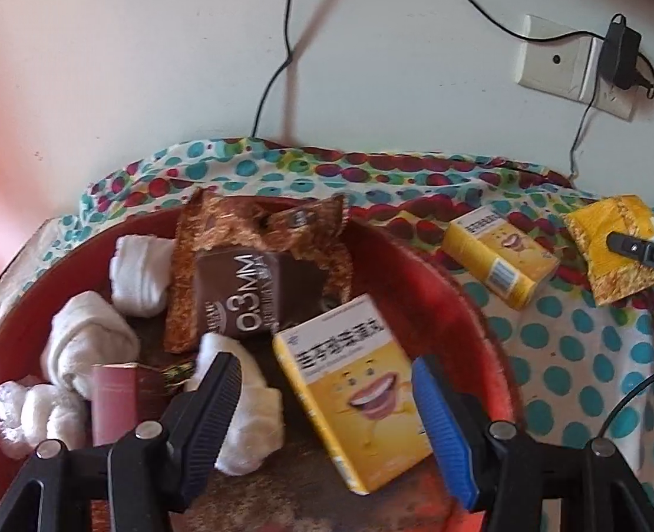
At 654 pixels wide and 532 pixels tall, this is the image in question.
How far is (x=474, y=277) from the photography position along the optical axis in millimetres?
274

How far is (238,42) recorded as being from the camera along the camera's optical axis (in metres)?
0.346

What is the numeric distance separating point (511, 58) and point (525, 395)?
340 mm

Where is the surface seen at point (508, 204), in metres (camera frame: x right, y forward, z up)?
(0.195, 0.349, 0.065)

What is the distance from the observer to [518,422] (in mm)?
148

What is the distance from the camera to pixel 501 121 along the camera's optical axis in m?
0.367

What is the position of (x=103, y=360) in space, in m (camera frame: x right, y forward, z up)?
(-0.123, 0.167, -0.052)

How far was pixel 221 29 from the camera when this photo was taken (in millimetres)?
336

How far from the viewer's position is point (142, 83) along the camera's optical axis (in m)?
0.387

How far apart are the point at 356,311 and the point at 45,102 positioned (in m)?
0.595

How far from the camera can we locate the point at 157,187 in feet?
1.170

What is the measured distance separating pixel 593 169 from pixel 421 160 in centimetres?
25.0

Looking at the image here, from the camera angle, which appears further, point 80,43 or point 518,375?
point 80,43

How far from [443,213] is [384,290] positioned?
12.2 centimetres

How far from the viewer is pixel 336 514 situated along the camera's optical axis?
15.1 cm

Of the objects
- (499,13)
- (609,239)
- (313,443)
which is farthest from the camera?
(499,13)

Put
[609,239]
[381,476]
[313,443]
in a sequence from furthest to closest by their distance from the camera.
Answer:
[609,239], [313,443], [381,476]

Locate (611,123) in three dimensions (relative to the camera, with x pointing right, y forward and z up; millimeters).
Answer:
(363, 326, 179)

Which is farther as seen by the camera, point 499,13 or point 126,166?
point 126,166

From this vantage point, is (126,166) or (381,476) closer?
(381,476)

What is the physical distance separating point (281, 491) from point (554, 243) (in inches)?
12.73

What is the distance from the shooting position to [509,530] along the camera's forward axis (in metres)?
0.043

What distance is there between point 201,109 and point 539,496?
1.569ft
